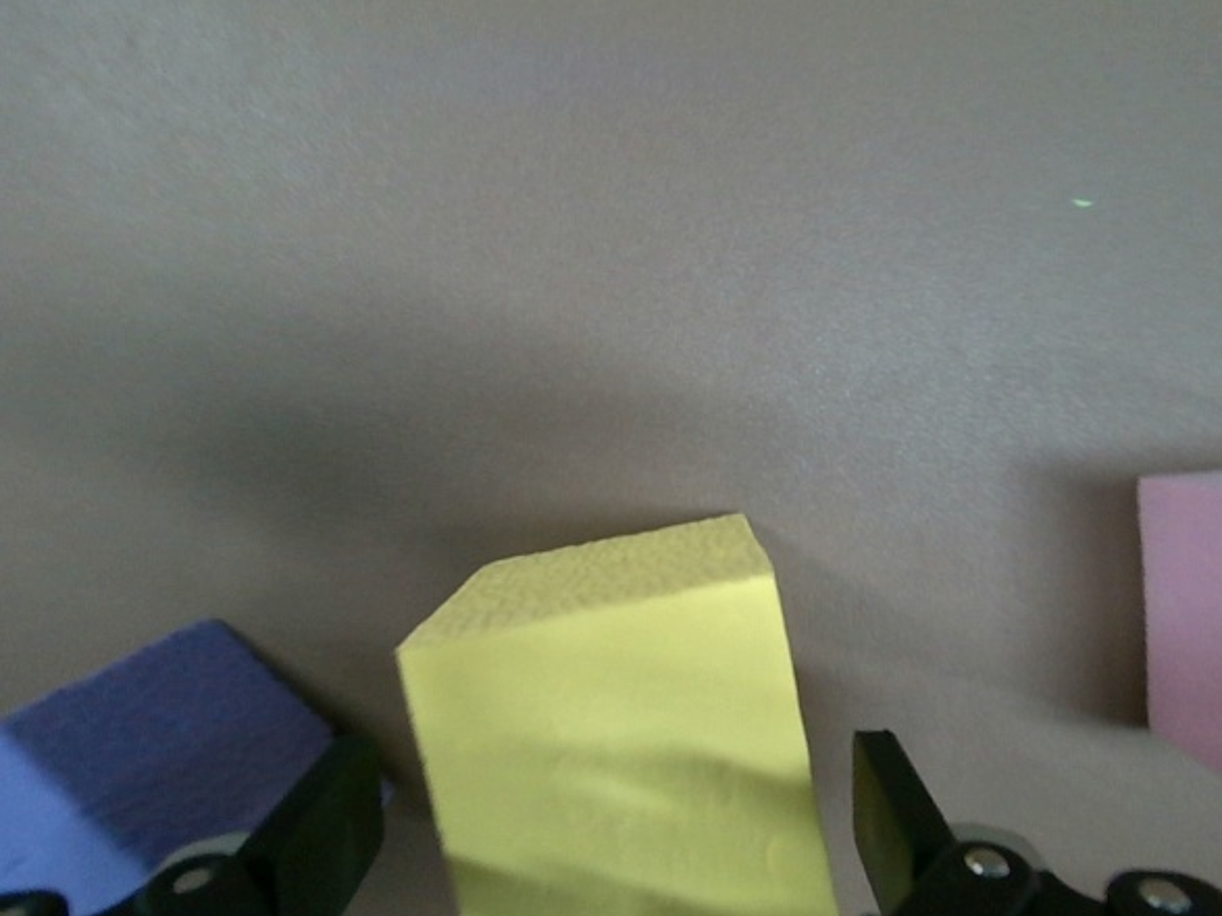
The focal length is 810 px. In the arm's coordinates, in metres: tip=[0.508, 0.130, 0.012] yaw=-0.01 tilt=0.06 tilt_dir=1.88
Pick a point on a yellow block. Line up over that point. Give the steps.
Yellow block: pixel (615, 758)
Where the gripper would land: (618, 744)
Gap right in the picture: about 0.004 m
Gap up in the picture: about 0.019 m
Picture right, in the arm's axes = (cos(yaw), sin(yaw)) = (cos(-0.01), sin(-0.01)) = (1.000, -0.010)
Picture up, in the arm's axes = (-sin(yaw), cos(yaw)) = (0.010, 1.000)
Move = gap right * picture right + gap up * picture up = 0.004 * (1.000, -0.010) + 0.019 * (0.010, 1.000) = (0.004, 0.019) m
New position = tip + move = (0.508, 0.130) + (0.004, 0.019) = (0.512, 0.149) m
Length of the move = sqrt(0.004^2 + 0.019^2) = 0.019 m
Lined up before the move (within 0.02 m)? 0.019 < 0.02, so yes
